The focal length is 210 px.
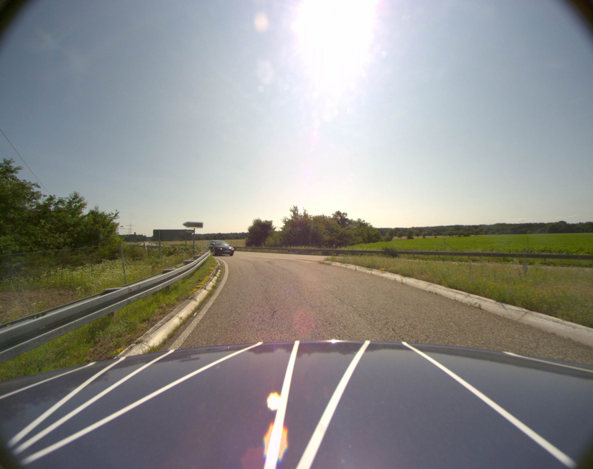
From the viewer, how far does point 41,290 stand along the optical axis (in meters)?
10.2

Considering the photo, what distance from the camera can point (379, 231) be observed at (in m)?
64.8

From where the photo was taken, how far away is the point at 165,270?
968cm

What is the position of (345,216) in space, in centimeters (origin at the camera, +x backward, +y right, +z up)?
(-4922, 1130, 489)

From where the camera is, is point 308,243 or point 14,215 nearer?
point 14,215

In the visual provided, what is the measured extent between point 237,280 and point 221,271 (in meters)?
2.01

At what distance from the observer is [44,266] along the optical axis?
1231 centimetres

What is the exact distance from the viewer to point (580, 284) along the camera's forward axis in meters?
5.88

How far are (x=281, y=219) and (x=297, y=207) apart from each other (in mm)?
4091

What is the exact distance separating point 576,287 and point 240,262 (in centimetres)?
1376

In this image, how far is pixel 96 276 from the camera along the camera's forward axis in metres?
9.93

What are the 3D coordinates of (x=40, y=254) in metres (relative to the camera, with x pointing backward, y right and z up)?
(-13.69, -16.89, -1.14)

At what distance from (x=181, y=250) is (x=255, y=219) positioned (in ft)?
101

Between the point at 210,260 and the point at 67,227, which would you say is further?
the point at 67,227

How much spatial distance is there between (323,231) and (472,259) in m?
24.3

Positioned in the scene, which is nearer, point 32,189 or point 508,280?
point 508,280

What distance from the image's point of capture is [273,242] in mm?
42049

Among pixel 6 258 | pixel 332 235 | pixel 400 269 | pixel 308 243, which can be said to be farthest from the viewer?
pixel 332 235

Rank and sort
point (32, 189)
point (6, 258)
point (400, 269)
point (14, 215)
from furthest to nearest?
point (32, 189) → point (14, 215) → point (6, 258) → point (400, 269)

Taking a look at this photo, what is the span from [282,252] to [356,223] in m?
38.7

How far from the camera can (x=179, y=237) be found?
1562cm

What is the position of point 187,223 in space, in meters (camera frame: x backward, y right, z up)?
(-14.24, -7.53, 0.92)

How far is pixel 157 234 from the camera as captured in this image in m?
15.0
